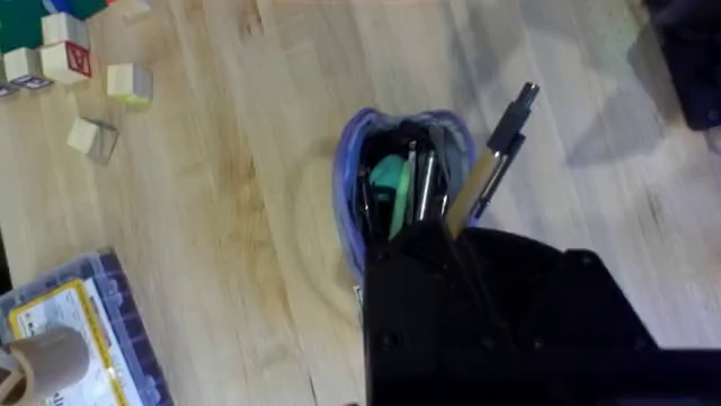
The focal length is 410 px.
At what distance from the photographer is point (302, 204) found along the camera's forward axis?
0.405m

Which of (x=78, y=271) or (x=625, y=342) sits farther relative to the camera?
(x=78, y=271)

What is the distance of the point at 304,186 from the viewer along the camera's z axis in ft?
1.329

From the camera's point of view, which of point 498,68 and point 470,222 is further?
point 498,68

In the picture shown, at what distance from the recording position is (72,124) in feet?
1.491

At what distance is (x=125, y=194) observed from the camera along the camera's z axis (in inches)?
17.34

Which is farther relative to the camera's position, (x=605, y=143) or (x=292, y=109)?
(x=292, y=109)

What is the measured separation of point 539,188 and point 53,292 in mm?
481

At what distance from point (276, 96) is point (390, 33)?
0.127 m

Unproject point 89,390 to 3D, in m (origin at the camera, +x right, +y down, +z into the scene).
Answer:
(-0.262, 0.179, 0.401)

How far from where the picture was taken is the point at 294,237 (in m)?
0.405

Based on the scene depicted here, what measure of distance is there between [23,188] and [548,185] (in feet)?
1.827

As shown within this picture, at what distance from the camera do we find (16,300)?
42.2cm

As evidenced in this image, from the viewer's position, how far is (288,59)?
412 mm

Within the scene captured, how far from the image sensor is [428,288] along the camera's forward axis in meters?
0.141

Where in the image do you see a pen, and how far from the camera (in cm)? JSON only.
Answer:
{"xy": [496, 152], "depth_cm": 18.1}

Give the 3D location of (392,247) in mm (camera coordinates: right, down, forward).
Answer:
(14, 15, 160)

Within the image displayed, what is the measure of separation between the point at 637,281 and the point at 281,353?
32.9cm
